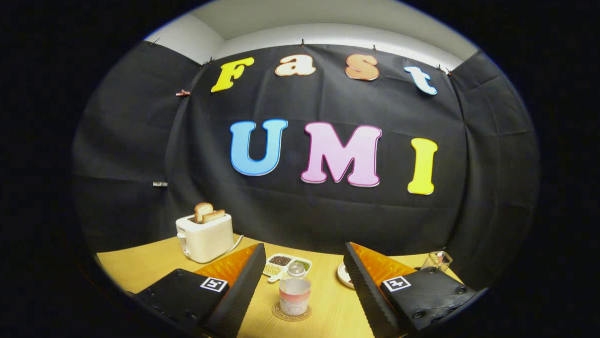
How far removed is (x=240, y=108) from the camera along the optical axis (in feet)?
2.599

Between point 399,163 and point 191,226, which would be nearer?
point 191,226

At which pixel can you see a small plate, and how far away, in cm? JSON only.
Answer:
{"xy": [344, 275], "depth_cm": 37.8}

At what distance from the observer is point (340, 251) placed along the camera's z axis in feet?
2.051

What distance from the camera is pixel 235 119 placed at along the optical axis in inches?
31.12

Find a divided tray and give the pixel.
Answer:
[286,263]

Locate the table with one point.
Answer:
[150,267]

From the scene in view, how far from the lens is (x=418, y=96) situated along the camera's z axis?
0.608 m

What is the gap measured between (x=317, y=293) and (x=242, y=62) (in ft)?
4.574

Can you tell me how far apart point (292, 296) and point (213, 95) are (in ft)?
3.898

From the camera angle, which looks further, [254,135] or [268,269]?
[254,135]

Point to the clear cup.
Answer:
(437, 260)

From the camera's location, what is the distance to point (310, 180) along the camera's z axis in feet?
2.228

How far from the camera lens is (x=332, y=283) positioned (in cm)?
33.9

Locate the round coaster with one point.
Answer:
(293, 318)

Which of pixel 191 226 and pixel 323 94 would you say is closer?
pixel 191 226

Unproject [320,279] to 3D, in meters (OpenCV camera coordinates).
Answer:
(0.056, 0.364, 0.364)

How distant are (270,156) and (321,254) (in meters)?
0.524

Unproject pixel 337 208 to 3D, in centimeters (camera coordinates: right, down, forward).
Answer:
(15.8, 18.9, 64.6)

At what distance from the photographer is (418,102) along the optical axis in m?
0.606

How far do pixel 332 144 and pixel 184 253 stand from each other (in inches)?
29.98

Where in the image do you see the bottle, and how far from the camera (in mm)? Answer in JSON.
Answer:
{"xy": [294, 290], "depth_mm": 209}

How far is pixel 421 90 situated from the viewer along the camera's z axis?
606 millimetres
